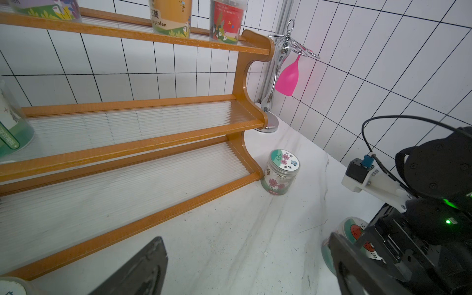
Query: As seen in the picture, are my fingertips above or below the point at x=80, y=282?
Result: above
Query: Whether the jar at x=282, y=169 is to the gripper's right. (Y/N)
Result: Y
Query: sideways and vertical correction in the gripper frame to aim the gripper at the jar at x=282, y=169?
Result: right 9.2 centimetres / down 13.1 centimetres
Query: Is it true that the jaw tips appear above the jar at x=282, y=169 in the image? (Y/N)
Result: N
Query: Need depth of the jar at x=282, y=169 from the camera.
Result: around 39.2 centimetres
